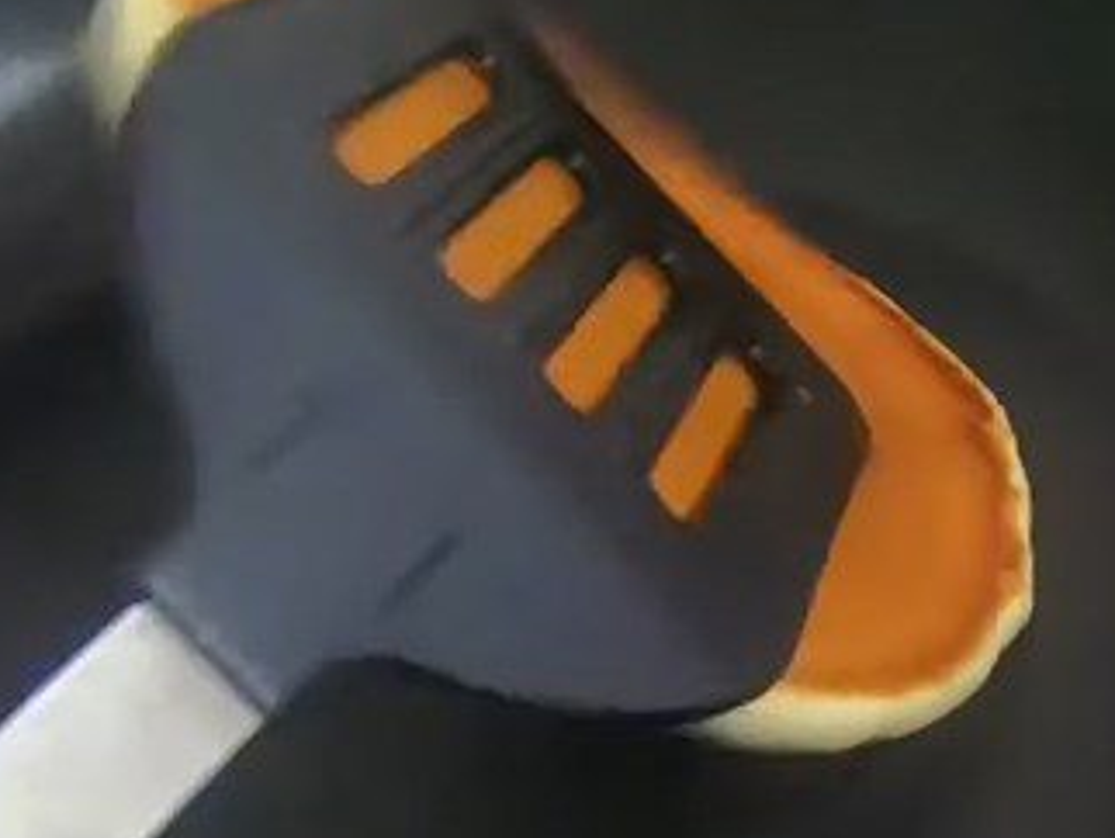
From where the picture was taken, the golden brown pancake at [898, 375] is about 483 mm away.
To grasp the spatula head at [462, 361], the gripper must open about 85 mm.
